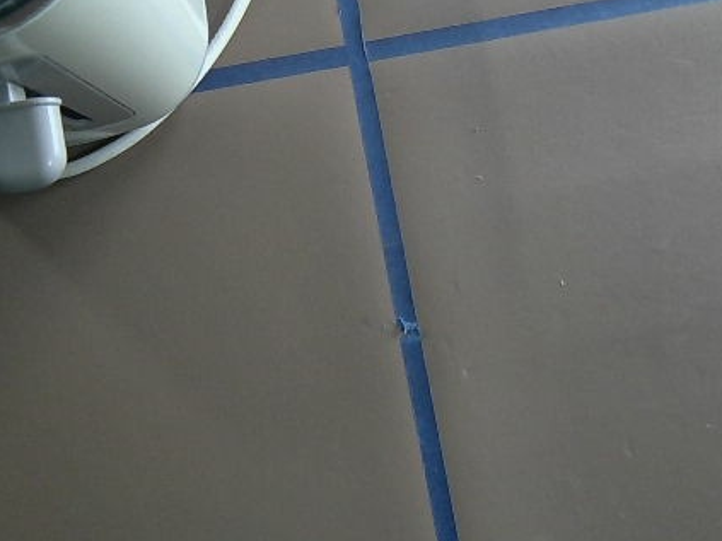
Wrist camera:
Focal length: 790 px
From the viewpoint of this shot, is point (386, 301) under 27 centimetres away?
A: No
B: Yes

A

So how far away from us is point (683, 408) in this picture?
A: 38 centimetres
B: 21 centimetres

A

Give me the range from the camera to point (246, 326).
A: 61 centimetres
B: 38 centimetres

B

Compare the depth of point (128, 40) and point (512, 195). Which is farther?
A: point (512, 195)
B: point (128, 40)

A

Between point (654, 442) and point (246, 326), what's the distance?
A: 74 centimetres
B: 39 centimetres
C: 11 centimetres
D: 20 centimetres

D

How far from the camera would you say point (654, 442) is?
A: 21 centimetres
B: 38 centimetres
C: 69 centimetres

B

